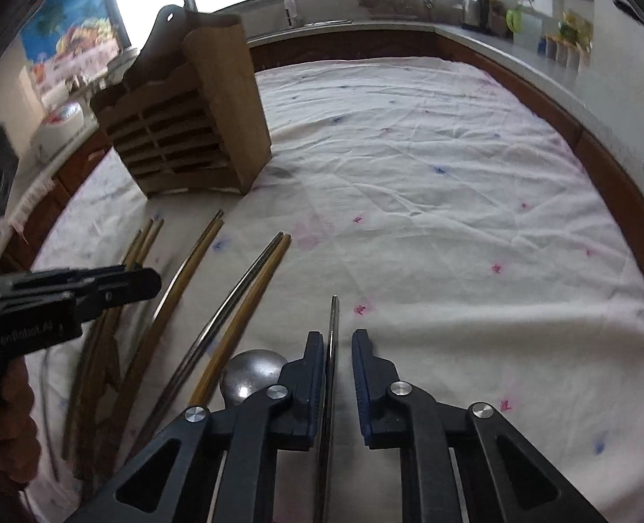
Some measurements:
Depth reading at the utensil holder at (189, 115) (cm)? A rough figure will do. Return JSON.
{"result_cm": 16}
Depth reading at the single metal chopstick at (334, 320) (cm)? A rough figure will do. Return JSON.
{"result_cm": 13}
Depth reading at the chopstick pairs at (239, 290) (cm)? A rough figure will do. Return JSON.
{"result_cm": 15}
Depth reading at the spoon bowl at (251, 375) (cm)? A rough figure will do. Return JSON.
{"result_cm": 12}
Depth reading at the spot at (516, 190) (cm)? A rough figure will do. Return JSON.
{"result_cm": 16}
